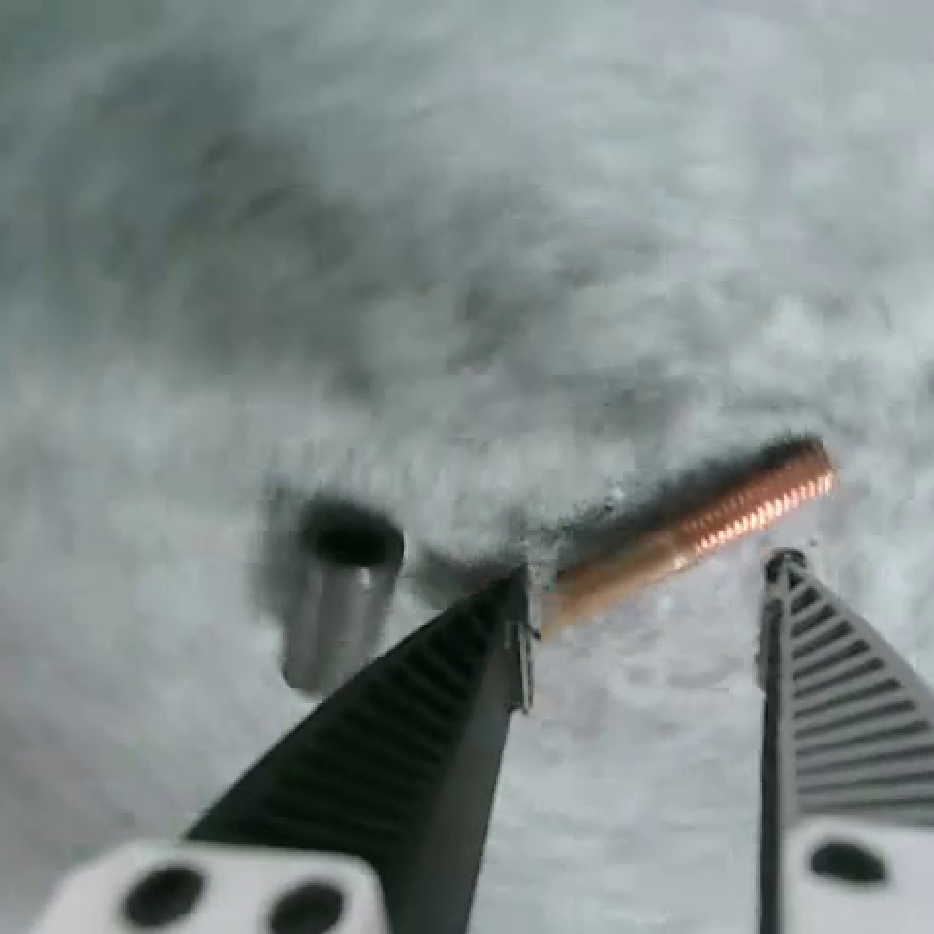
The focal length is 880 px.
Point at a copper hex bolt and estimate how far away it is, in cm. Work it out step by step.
Location: (596, 585)
Endpoints: (546, 612), (829, 461)
Span in the image = √((829 - 546)² + (612 - 461)²) = 321 px
Actual span ≈ 6.6 cm
Depth = focal length × actual span / span in the image = 880 × 6.6 / 321 = 18.1 cm
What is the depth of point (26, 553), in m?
0.190
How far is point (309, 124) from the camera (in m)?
0.145
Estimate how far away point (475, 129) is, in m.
0.145
